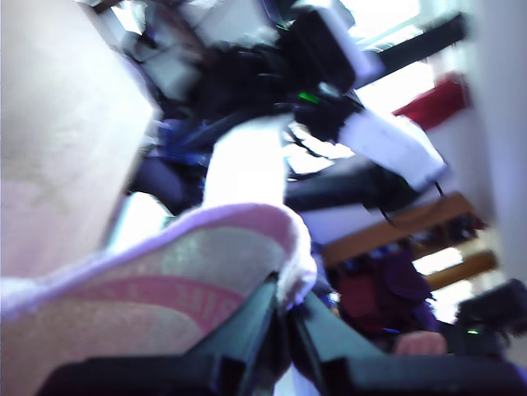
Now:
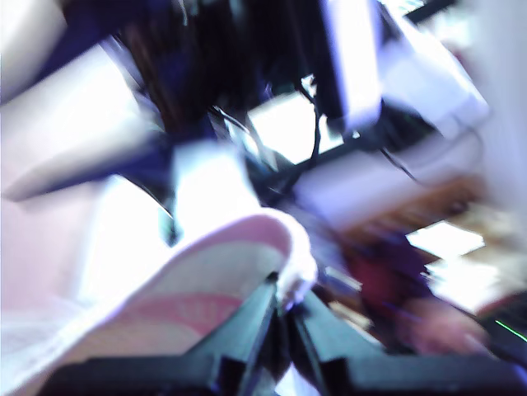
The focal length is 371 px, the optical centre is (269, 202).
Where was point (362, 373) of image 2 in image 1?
on the gripper
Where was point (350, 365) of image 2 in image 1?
on the gripper
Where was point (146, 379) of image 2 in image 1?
on the gripper
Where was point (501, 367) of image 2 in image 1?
on the gripper
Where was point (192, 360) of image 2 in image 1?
on the gripper
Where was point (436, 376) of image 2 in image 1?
on the gripper
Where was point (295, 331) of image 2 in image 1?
on the gripper
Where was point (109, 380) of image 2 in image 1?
on the gripper
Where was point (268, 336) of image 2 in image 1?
on the gripper
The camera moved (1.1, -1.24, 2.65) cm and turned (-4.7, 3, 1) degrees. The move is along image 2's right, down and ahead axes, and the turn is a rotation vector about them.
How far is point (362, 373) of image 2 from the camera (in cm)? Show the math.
Match in image 1: it moves with the camera, so can't triangulate
Depth by eye ≈ 5.5 cm
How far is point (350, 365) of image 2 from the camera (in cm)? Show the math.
Match in image 1: it moves with the camera, so can't triangulate
Depth by eye ≈ 5.7 cm
